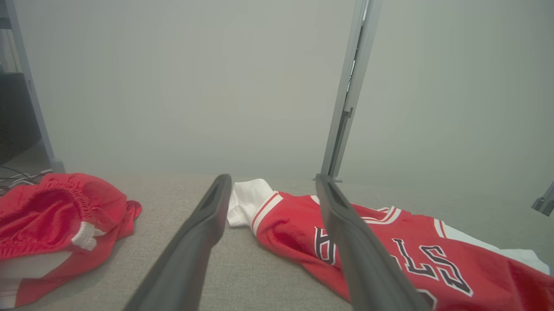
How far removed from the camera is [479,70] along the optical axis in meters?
0.65

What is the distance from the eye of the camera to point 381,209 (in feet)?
1.21

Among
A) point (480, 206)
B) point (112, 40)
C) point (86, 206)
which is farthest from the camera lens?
point (112, 40)

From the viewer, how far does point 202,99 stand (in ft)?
2.14

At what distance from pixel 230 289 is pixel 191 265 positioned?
0.19 metres

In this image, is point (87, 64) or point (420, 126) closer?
point (87, 64)

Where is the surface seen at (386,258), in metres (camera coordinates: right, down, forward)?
(0.032, 0.028, 0.063)

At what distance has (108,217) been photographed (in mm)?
232

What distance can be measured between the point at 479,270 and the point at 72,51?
98.1 centimetres

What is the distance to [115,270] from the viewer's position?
223 millimetres

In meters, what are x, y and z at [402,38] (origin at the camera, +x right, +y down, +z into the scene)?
(0.365, -0.375, 0.612)

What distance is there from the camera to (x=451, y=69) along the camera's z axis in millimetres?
646

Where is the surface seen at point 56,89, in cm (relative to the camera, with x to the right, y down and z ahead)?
(-68.3, -23.1, 60.9)

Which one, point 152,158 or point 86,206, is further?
point 152,158

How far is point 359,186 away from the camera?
0.48 metres

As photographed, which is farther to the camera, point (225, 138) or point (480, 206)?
point (225, 138)

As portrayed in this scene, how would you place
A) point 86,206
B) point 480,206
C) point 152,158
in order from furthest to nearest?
1. point 152,158
2. point 480,206
3. point 86,206

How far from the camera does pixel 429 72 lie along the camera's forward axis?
650 mm

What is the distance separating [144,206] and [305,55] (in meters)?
0.57

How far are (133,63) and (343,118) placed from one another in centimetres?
66.7

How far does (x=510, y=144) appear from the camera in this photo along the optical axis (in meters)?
0.75

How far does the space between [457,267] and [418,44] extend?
66.5cm

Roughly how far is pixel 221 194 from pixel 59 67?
0.85 metres
